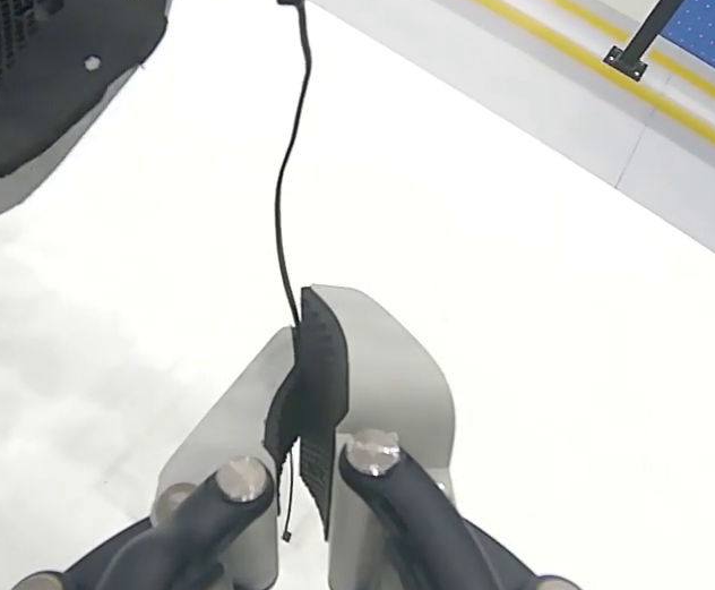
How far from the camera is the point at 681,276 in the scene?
0.423 meters

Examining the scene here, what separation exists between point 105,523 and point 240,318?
122 mm

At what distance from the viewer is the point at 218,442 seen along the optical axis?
0.312ft

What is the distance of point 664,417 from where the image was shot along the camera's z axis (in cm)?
35.3

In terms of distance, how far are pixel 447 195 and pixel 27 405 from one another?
0.296m

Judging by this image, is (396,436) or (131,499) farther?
(131,499)

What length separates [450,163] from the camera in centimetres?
42.4

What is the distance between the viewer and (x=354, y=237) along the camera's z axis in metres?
0.364

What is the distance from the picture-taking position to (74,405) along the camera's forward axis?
0.857 feet

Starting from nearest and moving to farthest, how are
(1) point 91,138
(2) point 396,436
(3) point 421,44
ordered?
(2) point 396,436 → (1) point 91,138 → (3) point 421,44

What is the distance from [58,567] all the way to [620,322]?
356 millimetres

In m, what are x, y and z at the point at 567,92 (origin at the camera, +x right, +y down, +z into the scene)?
(0.605, -0.587, 1.630)

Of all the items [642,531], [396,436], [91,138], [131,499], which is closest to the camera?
[396,436]

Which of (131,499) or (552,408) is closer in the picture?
(131,499)

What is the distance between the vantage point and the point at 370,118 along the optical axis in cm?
42.8

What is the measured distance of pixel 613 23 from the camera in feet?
5.623

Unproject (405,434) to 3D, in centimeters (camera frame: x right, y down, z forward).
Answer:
(0.7, 2.3, 9.0)

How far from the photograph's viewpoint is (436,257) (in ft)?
1.225

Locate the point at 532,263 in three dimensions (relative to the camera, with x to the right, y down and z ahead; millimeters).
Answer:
(119, -21, 393)

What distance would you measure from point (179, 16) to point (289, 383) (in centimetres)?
43.1

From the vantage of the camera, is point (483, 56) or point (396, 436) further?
point (483, 56)

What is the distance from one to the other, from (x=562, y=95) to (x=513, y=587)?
1.749 m

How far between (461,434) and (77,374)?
0.205 meters
